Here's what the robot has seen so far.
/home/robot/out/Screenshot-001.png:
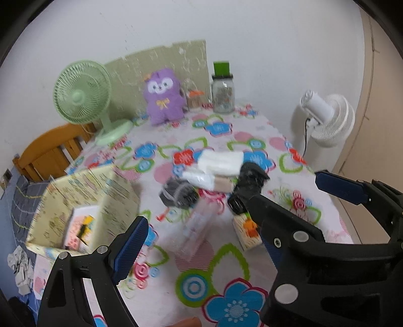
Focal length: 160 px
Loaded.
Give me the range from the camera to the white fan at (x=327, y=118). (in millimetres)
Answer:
489 millimetres
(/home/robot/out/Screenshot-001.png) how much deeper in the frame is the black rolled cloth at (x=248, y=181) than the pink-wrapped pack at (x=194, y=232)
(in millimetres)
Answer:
45 millimetres
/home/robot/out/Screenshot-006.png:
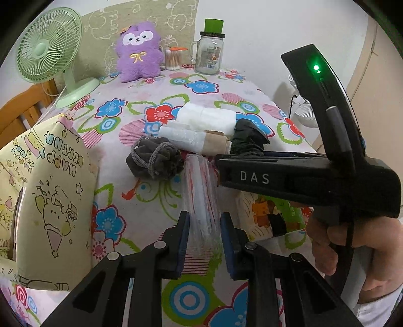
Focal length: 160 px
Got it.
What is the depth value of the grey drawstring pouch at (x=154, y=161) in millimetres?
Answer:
153 millimetres
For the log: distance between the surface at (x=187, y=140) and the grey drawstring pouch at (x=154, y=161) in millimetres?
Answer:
58 millimetres
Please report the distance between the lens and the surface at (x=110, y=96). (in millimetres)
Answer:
294 millimetres
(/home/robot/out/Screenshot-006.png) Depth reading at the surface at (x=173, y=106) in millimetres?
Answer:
272 millimetres
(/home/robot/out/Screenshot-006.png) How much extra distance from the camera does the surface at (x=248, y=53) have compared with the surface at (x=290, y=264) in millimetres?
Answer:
405 millimetres
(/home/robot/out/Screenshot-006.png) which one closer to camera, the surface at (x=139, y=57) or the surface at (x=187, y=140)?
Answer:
the surface at (x=187, y=140)
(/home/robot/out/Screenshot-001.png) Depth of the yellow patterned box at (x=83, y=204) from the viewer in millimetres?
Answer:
257 millimetres
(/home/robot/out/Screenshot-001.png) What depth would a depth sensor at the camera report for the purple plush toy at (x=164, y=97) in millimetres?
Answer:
463 millimetres
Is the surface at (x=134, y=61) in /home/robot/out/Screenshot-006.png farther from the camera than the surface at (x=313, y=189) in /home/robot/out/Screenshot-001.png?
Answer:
yep
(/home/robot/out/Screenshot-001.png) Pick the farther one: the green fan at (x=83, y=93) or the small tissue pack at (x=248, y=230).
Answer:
the green fan
